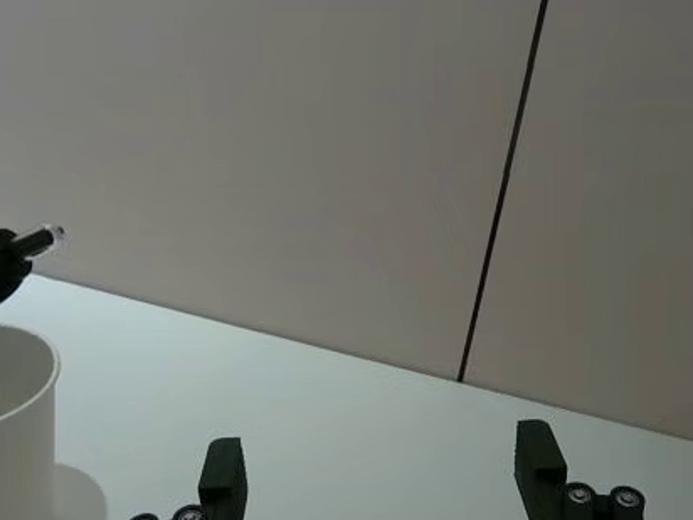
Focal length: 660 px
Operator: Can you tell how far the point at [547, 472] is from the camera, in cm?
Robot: 14.8 centimeters
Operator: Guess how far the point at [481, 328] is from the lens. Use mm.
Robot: 511 millimeters
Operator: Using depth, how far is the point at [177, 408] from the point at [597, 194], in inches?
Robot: 13.0 inches
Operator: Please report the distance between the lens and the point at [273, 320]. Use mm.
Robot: 565 millimeters
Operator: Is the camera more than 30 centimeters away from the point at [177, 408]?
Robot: yep
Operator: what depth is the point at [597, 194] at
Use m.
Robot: 0.441 meters
